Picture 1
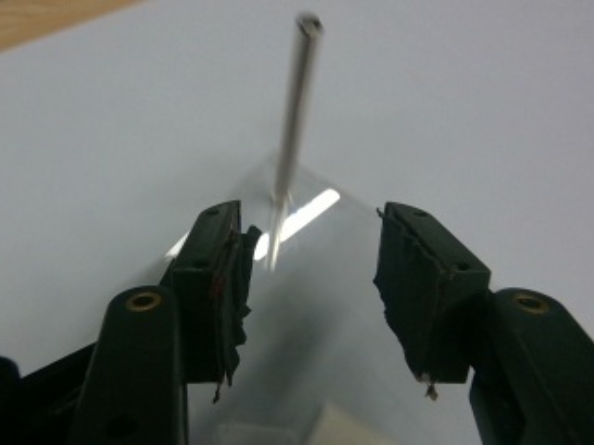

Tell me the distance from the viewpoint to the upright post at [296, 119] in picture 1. about 17.7 centimeters
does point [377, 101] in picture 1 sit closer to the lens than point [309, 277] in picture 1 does no
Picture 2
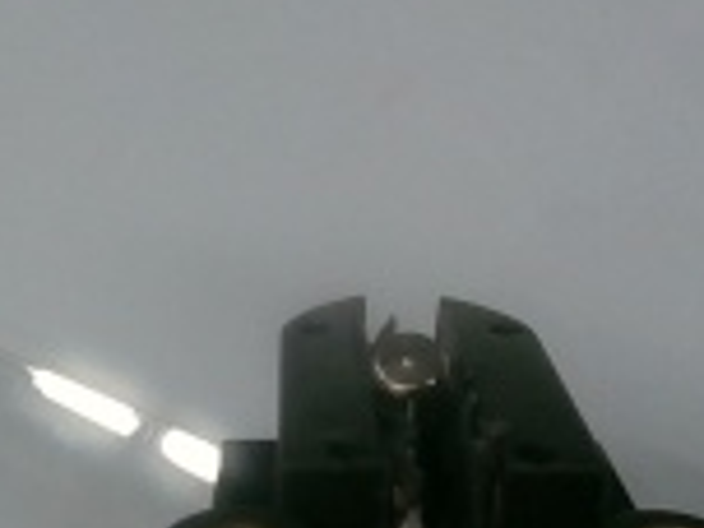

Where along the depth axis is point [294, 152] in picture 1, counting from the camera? about 16.7 centimeters
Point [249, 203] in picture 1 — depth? about 15.3 centimeters
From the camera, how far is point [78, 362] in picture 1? about 6.3 centimeters
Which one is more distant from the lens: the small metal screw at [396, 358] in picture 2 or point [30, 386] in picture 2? point [30, 386] in picture 2
